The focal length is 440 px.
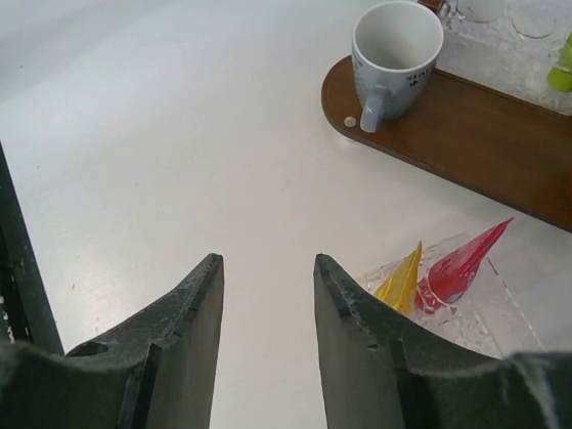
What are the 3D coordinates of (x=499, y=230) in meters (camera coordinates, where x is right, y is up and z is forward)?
(0.118, -0.009, 0.247)

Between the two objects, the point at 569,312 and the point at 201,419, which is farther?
the point at 569,312

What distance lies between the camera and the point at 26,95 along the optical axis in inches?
19.61

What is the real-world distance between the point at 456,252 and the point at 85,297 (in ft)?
1.074

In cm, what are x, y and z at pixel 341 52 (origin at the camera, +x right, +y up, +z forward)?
(5.9, 17.3, 47.3)

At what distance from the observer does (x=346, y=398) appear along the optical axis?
8.5 cm

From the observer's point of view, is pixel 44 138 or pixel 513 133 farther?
pixel 44 138

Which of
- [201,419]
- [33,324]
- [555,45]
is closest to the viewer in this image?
[201,419]

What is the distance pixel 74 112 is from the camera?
48.3 cm

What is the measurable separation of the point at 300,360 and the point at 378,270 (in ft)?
0.334

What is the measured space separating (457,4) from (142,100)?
1.077 ft

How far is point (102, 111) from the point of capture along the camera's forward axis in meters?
0.478

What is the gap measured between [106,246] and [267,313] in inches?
6.76

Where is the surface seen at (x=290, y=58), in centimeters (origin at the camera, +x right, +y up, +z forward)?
(0.4, 16.8, 47.6)

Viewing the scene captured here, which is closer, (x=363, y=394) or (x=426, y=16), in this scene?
(x=363, y=394)

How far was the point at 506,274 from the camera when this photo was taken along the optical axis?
1.243 ft

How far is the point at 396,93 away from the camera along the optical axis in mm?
357

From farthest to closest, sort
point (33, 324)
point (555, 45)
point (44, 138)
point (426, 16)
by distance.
point (44, 138) > point (33, 324) > point (555, 45) > point (426, 16)

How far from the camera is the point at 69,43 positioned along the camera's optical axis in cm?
51.8

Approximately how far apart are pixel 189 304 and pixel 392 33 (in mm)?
332

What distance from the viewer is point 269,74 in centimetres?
47.3

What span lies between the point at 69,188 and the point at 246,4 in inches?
11.31

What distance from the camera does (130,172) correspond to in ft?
1.473
